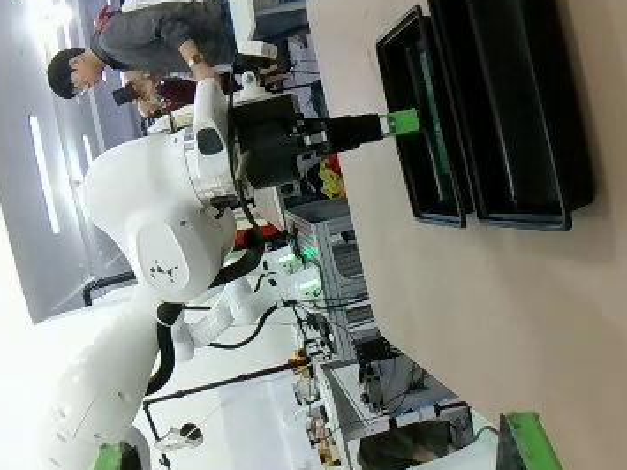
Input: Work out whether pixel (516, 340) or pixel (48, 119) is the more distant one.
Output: pixel (48, 119)
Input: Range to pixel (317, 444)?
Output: 8.5 ft
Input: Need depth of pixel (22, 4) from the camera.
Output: 16.6 ft
